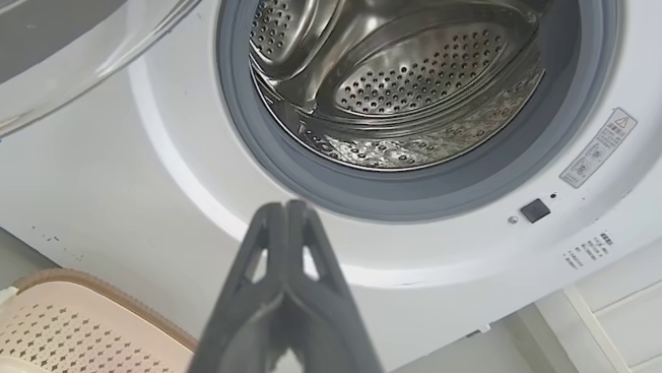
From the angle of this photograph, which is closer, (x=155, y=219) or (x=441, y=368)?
(x=155, y=219)

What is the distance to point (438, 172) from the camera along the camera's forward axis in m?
0.54

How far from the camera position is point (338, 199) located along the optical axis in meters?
0.53

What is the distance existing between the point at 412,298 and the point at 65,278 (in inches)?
14.30

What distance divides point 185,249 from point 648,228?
0.48 m

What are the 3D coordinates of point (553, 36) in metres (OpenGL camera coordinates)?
(0.194, 0.132, -0.448)

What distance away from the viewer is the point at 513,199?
51.7cm

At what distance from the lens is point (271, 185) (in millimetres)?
517

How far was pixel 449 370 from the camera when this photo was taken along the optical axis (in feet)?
4.07

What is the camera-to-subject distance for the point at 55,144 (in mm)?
481

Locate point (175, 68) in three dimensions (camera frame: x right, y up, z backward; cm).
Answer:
(-14.3, 10.8, -44.7)

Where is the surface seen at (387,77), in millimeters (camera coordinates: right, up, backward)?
(91, 180, -834)

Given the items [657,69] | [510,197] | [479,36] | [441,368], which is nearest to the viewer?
[657,69]

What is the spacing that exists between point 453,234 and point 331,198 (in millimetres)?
137

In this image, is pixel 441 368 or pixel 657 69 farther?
pixel 441 368

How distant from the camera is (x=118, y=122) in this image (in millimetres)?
461

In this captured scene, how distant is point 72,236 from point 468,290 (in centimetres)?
45.1

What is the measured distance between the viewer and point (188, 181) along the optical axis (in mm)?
506

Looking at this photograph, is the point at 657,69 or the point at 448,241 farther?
the point at 448,241

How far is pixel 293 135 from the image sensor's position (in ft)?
1.69

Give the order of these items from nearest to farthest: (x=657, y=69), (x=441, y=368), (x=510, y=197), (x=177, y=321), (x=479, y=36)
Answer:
(x=657, y=69) < (x=510, y=197) < (x=177, y=321) < (x=479, y=36) < (x=441, y=368)

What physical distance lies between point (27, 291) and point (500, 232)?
46.0 cm

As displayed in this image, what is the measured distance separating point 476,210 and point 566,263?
109mm
